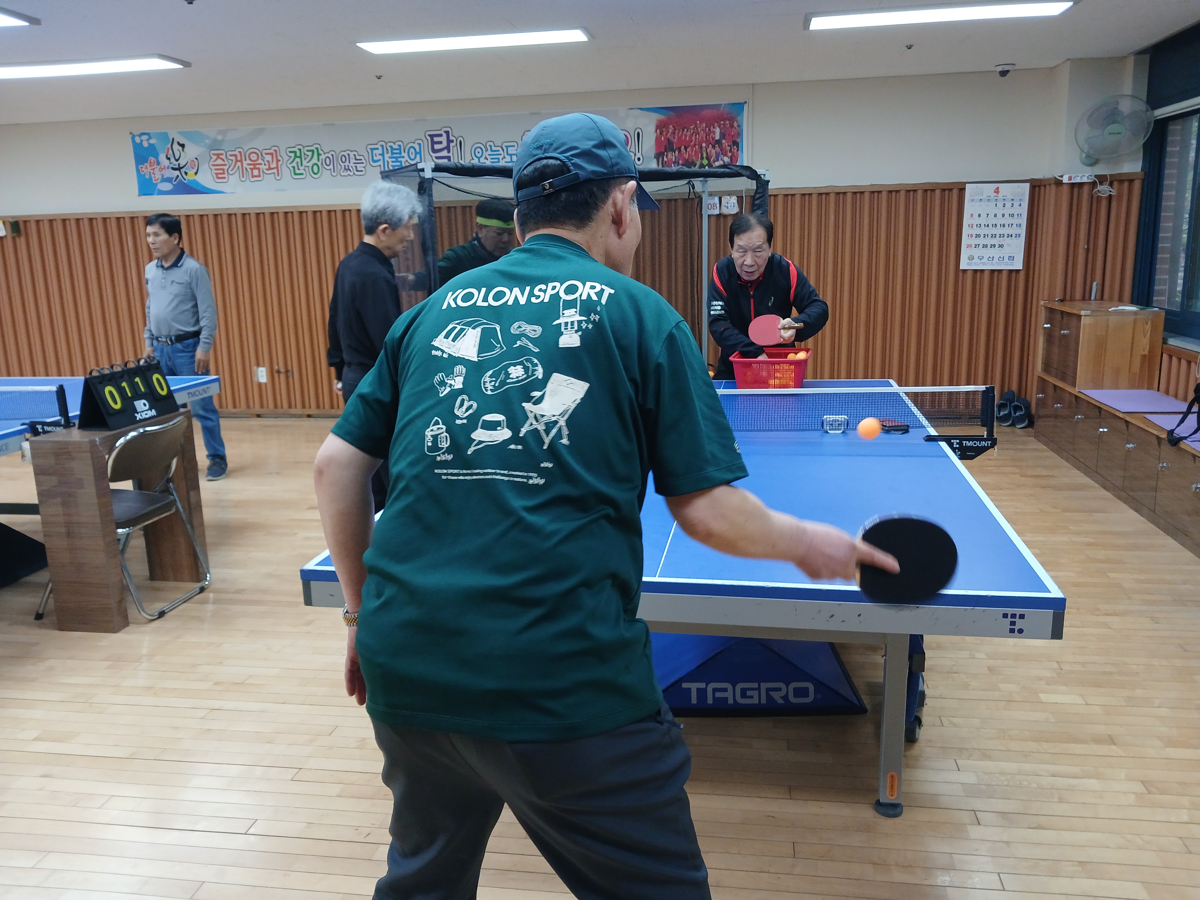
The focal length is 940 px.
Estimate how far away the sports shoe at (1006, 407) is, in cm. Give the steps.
Edges: (1009, 389), (1004, 425)
Real size across the line of sight: about 27.9 cm
Size in the image = sqrt((1009 - 1004)^2 + (425 - 389)^2) = 36 px
Depth = focal length * real size / size in the image = 940 * 27.9 / 36 = 728.5 cm
